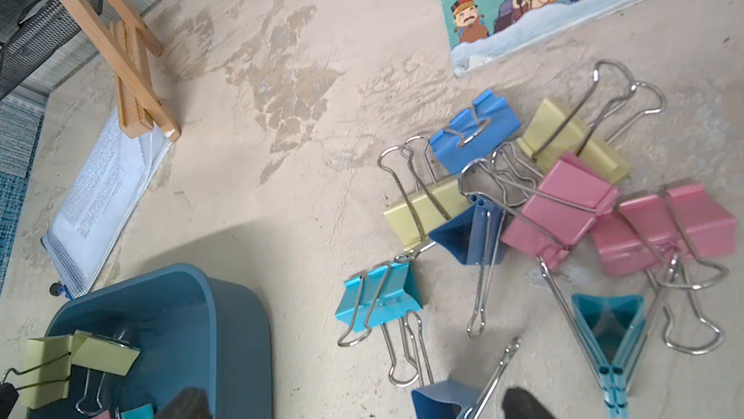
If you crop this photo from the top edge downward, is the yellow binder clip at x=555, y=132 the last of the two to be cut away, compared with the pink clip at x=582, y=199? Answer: no
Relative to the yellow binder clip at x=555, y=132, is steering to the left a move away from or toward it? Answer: away from
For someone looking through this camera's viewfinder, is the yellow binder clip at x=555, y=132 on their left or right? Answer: right
